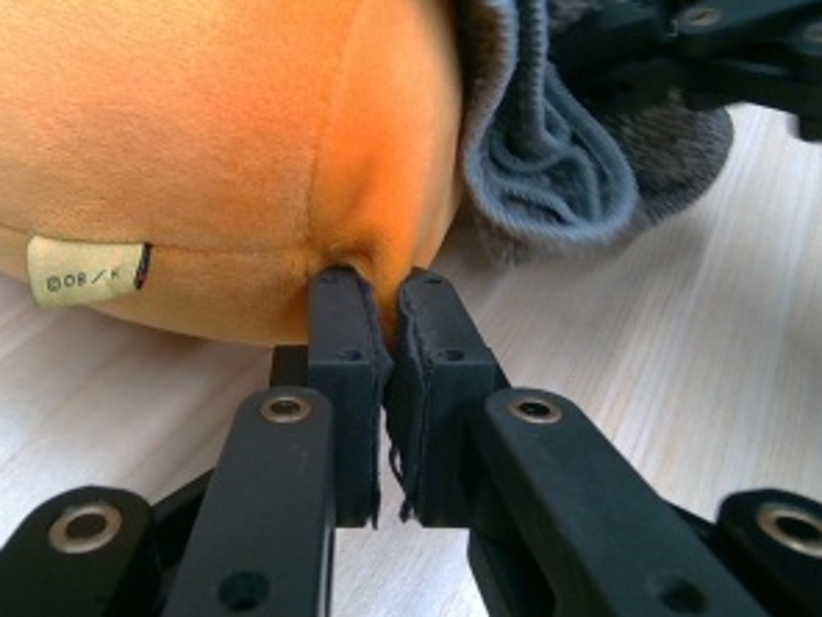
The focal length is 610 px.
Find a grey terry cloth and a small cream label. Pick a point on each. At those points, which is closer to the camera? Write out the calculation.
Grey terry cloth: pixel (581, 176), depth ≈ 13.5 cm
Small cream label: pixel (81, 273), depth ≈ 9.0 cm
Depths: 9.0 < 13.5
Answer: small cream label
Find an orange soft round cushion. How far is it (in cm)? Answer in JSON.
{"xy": [195, 104], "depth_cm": 9.3}
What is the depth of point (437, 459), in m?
0.078
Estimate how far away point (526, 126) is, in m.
0.129
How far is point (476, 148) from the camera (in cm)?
12.3
